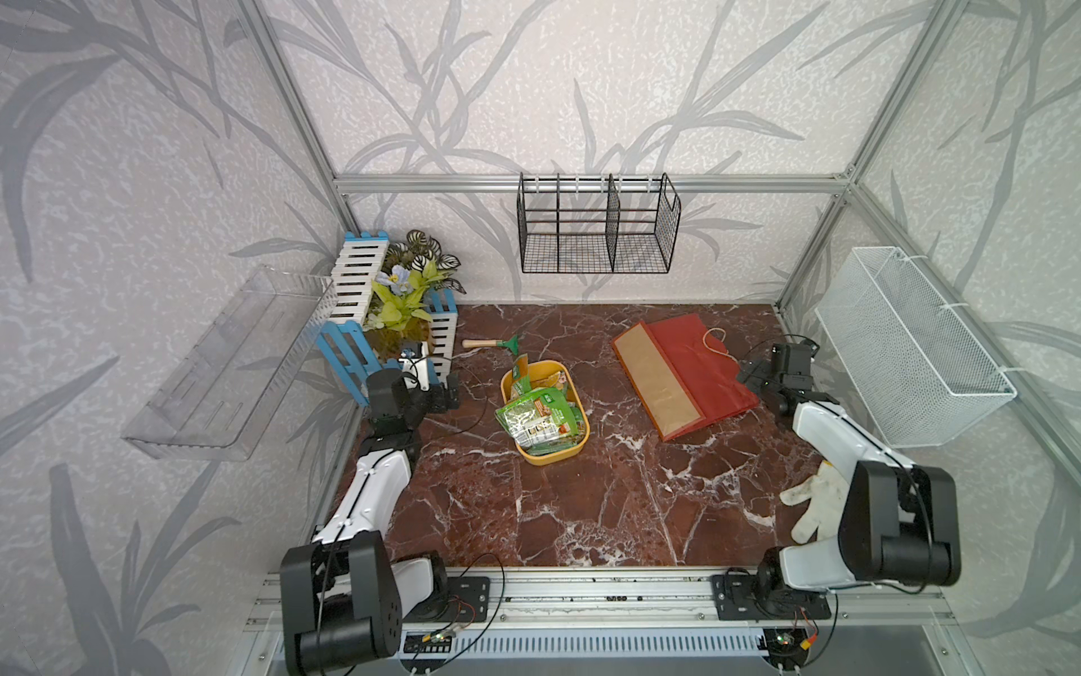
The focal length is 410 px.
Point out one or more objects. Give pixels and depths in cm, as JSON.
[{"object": "black wire basket", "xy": [564, 224], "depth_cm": 107.8}, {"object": "small green rake", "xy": [513, 345], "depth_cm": 116.1}]
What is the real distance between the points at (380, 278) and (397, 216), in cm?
24.7
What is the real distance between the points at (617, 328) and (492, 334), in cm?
35.6
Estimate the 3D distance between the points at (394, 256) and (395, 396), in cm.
48.0
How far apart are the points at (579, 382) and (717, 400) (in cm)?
33.8
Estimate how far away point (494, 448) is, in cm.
94.7
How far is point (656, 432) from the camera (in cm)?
97.1
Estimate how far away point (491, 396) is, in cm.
103.8
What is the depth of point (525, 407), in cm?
88.9
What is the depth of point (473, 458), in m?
0.93
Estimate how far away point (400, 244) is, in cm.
99.6
